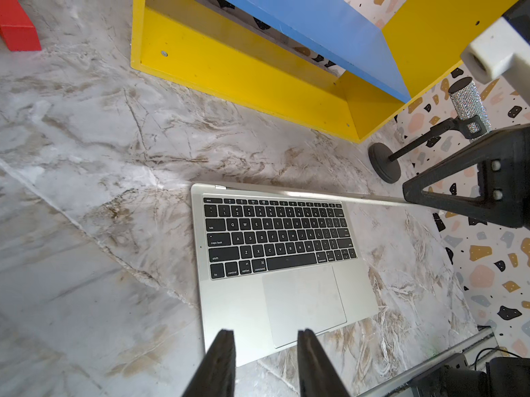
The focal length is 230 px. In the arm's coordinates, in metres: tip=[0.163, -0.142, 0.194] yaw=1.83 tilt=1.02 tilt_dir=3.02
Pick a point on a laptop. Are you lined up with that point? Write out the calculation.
Laptop: pixel (283, 269)
Going straight down, the gripper lands at: (175, 334)
Offset right in the image ≈ 0.135 m
Offset up in the image ≈ 0.078 m
Image right, in the arm's axes = (cos(yaw), sin(yaw)) = (cos(1.83), sin(1.83)) = (-0.256, 0.967)
Image up, in the arm's axes = (-sin(yaw), cos(yaw)) = (-0.967, -0.256)
Move = offset right × image right + offset up × image up = 0.135 × (-0.256, 0.967) + 0.078 × (-0.967, -0.256) = (-0.110, 0.111) m
New position = tip + move = (0.163, -0.142) + (-0.110, 0.111) = (0.053, -0.031) m
Distance to move = √((-0.110)² + 0.111²) = 0.156 m
Lined up (within 0.02 m)? 0.156 ≥ 0.02, so no
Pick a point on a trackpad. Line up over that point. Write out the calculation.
Trackpad: pixel (303, 299)
Going straight down, the gripper lands at: (175, 334)
Offset right in the image ≈ 0.170 m
Offset up in the image ≈ 0.042 m
Image right, in the arm's axes = (cos(yaw), sin(yaw)) = (cos(1.83), sin(1.83)) = (-0.256, 0.967)
Image up, in the arm's axes = (-sin(yaw), cos(yaw)) = (-0.967, -0.256)
Move = offset right × image right + offset up × image up = 0.170 × (-0.256, 0.967) + 0.042 × (-0.967, -0.256) = (-0.084, 0.154) m
New position = tip + move = (0.163, -0.142) + (-0.084, 0.154) = (0.079, 0.012) m
Distance to move = √((-0.084)² + 0.154²) = 0.175 m
Already lined up (within 0.02 m)? 0.175 ≥ 0.02, so no
